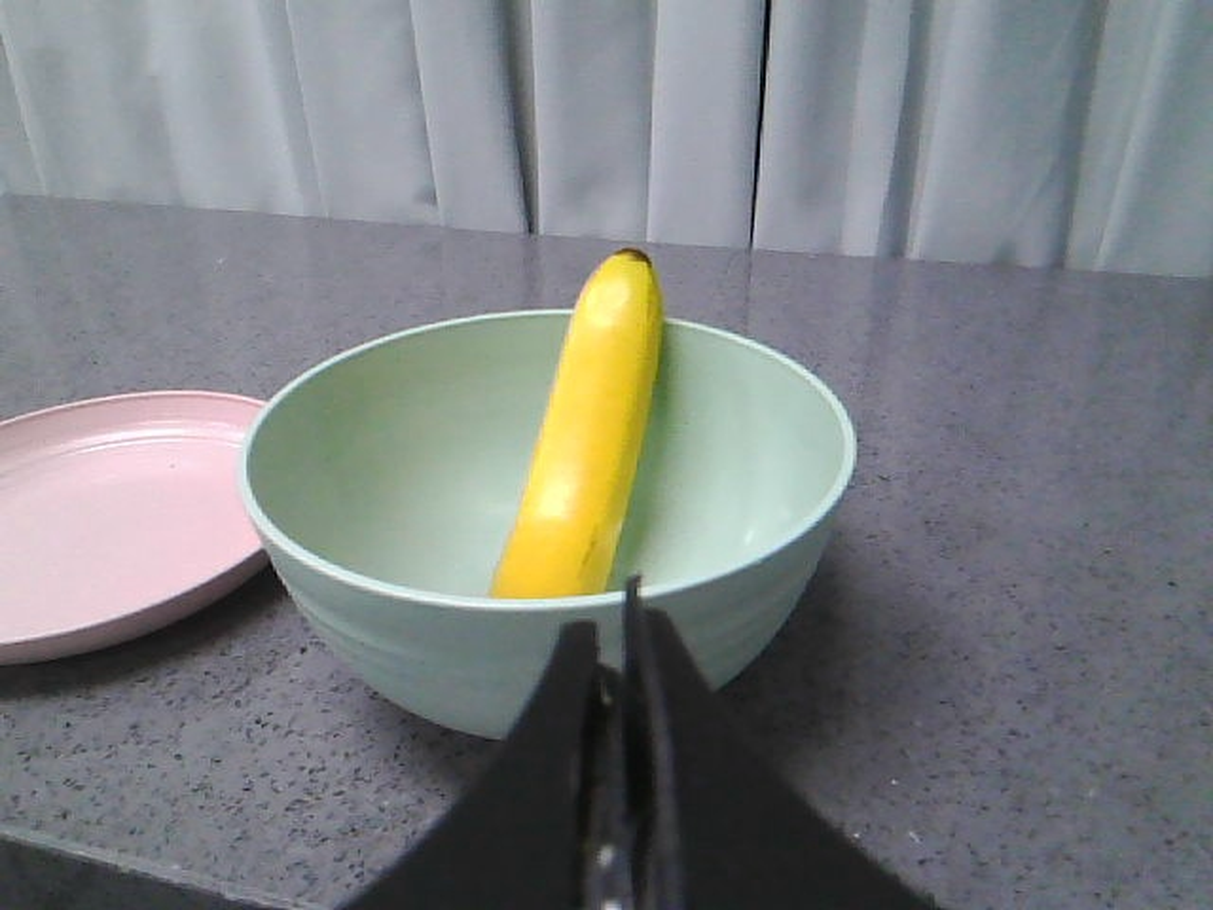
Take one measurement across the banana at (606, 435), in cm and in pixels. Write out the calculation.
Actual span ≈ 3.8 cm
Endpoints: (545, 417), (641, 445)
Span in pixels = sqrt((641 - 545)^2 + (445 - 417)^2) = 100 px
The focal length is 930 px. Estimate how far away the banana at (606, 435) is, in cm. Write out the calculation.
Distance = focal length * actual span / span in pixels = 930 * 3.8 / 100 = 35.3 cm
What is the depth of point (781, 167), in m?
0.761
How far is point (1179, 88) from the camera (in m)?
0.662
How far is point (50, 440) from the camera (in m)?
0.474
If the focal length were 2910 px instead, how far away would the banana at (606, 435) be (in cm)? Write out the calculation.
Distance = focal length * actual span / span in pixels = 2910 * 3.8 / 100 = 110.6 cm
